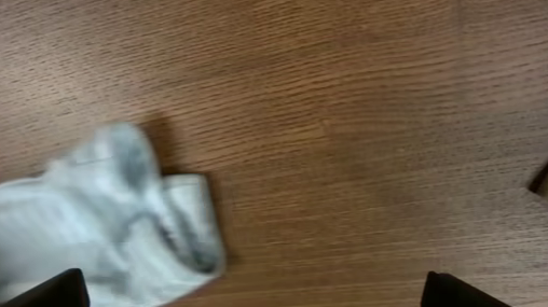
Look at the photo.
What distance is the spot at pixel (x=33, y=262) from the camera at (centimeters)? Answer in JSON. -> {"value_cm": 23.2}
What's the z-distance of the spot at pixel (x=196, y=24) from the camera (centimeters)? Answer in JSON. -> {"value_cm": 19.0}
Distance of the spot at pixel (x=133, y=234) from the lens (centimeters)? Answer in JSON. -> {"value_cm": 22.1}
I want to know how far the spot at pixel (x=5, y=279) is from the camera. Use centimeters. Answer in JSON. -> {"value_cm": 23.5}
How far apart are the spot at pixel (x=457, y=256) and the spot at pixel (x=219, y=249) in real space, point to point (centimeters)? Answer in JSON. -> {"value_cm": 14.2}
